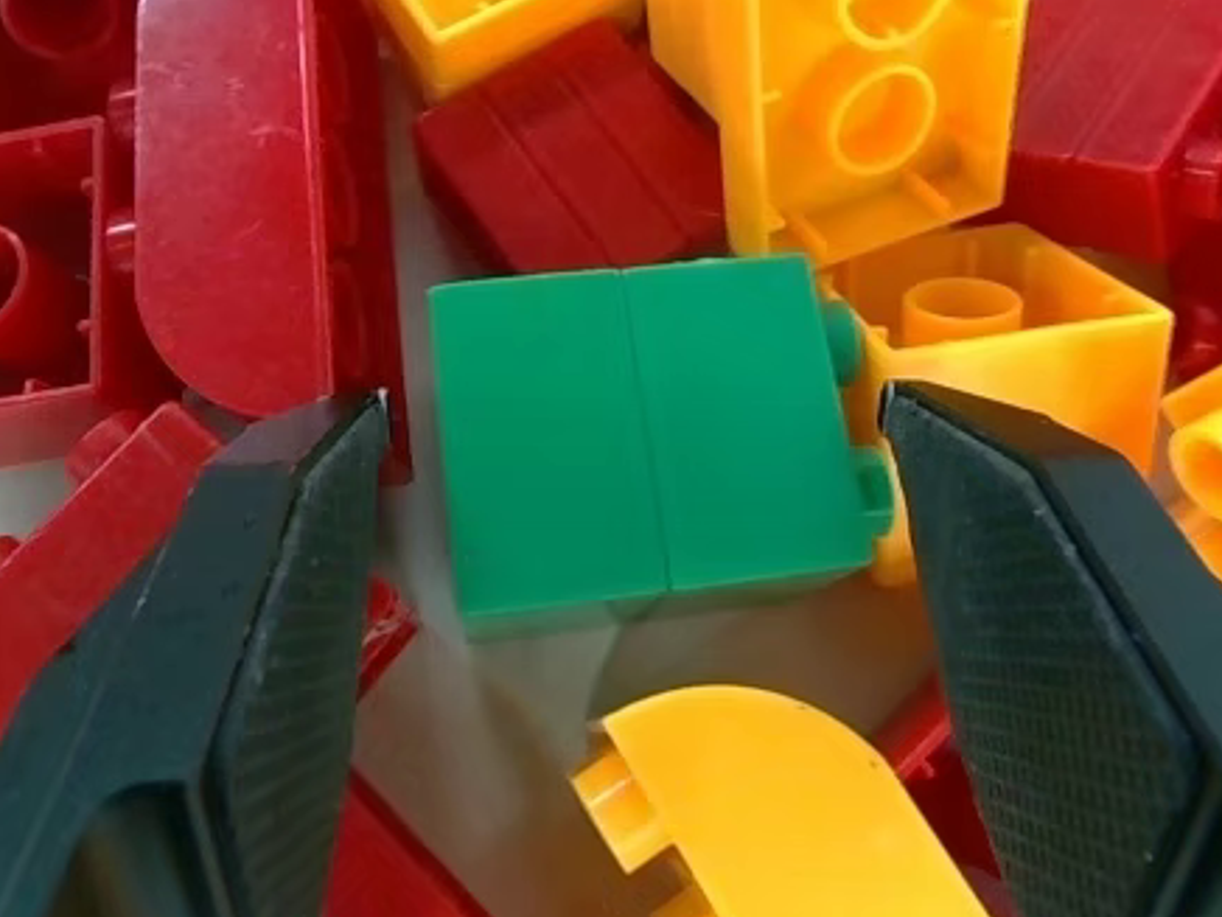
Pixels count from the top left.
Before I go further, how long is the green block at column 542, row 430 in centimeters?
3 cm
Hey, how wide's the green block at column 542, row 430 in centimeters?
2 cm
